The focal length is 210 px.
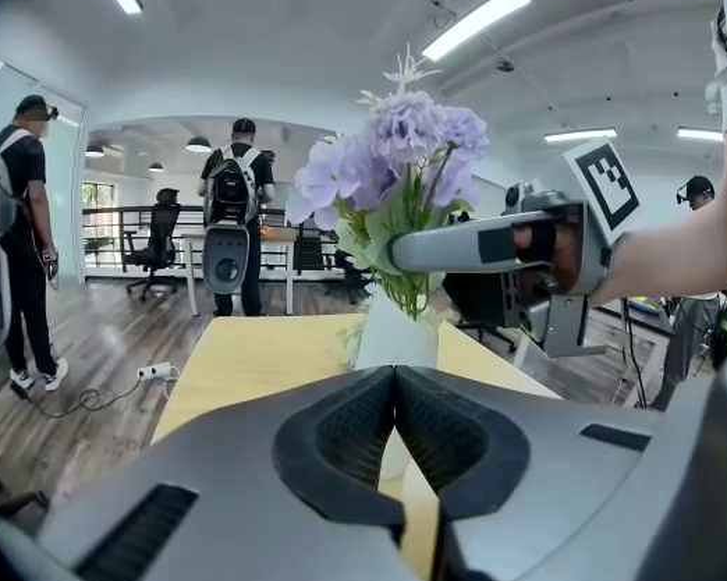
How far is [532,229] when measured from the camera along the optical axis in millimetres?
98

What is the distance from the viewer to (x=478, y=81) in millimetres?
2134

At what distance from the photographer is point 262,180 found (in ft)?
4.50

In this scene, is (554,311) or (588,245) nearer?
(588,245)

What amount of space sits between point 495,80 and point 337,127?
9.199 feet

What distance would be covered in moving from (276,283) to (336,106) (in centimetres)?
278.8

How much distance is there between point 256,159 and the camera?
1.29 m

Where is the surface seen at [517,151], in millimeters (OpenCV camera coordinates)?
(3910, -3550, 3846)

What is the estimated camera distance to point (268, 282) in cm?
293.6

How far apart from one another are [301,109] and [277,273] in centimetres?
243.5

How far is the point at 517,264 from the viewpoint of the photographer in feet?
0.34

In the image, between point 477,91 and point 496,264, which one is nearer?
point 496,264

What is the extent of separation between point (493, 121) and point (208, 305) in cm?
603.1

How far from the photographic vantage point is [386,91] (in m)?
2.61

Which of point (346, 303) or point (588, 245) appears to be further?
point (346, 303)

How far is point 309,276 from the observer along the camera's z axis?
316.7cm

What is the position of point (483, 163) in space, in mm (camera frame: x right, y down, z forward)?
(2565, -2723, 3594)
